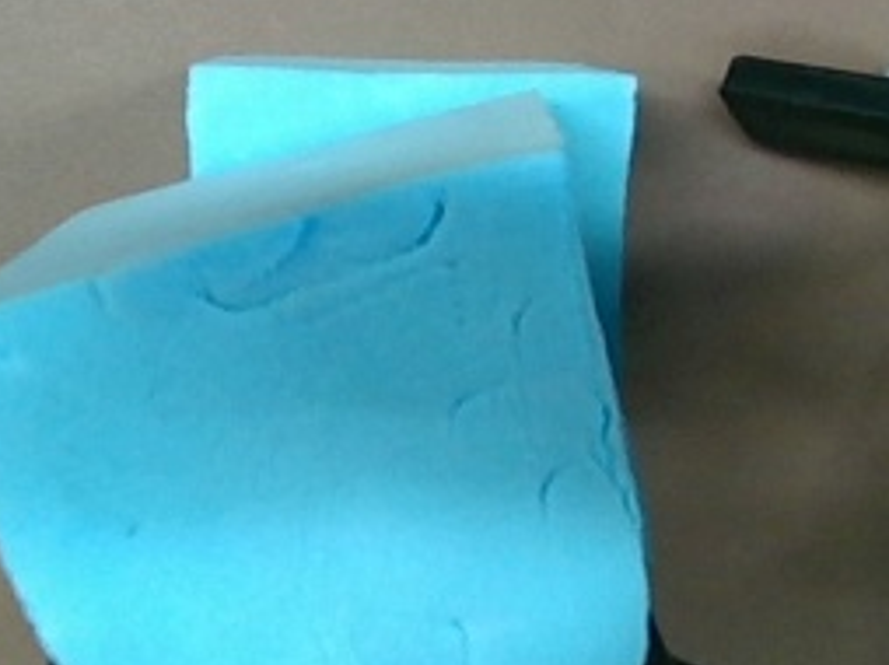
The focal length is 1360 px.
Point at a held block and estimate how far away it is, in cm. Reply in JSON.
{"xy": [306, 505], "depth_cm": 12.5}
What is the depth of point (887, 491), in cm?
24.9
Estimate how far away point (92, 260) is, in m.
0.126
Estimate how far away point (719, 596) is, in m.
0.249
